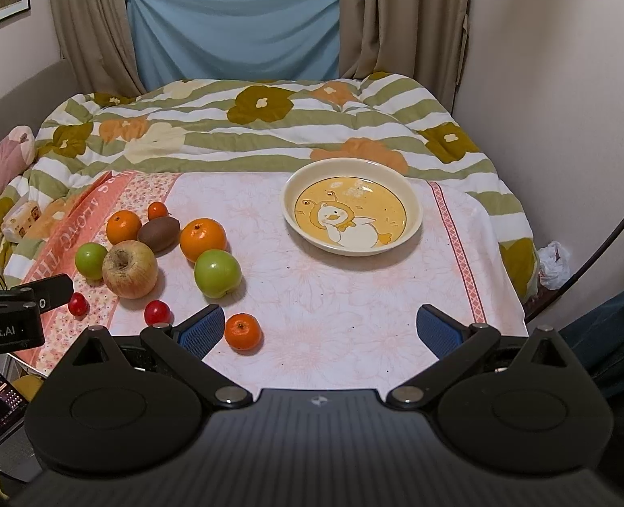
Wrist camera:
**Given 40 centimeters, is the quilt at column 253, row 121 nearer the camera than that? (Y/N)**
N

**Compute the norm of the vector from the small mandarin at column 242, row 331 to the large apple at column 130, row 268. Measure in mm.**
151 millimeters

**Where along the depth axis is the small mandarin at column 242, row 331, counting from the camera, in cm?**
28.8 centimeters

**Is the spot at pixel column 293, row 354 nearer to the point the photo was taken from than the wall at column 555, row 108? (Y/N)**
Y

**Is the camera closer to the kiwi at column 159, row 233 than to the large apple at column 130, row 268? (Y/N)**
N

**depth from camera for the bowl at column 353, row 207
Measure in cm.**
44.0 centimeters

